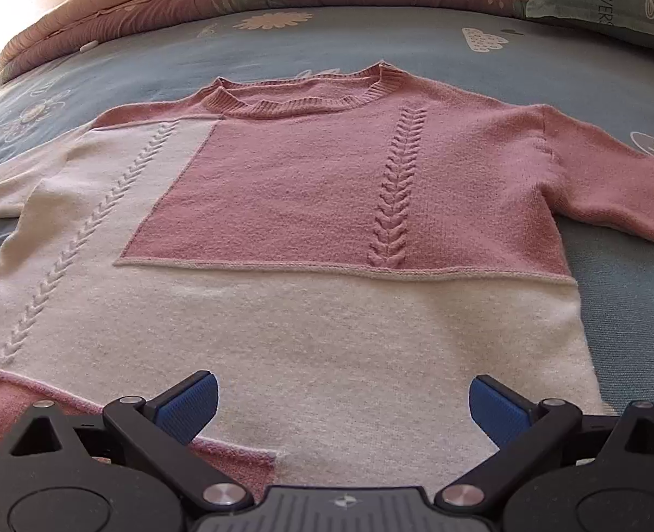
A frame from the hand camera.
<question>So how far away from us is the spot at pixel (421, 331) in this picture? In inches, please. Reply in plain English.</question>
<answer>The range from the camera to the spot at pixel (421, 331) is 7.3 in.</answer>
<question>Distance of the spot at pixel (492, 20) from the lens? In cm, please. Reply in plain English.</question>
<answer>The distance from the camera to the spot at pixel (492, 20) is 59.6 cm.</answer>
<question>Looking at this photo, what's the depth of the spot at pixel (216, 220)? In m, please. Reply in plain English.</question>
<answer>The distance from the camera to the spot at pixel (216, 220) is 0.255 m.</answer>
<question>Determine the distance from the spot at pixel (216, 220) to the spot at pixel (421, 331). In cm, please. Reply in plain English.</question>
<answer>The spot at pixel (421, 331) lies at a distance from the spot at pixel (216, 220) of about 14.9 cm.</answer>
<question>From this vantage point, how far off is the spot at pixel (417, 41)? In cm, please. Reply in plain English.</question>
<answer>The distance from the camera to the spot at pixel (417, 41) is 49.6 cm.</answer>
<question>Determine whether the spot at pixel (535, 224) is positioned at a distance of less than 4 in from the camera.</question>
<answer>No.</answer>
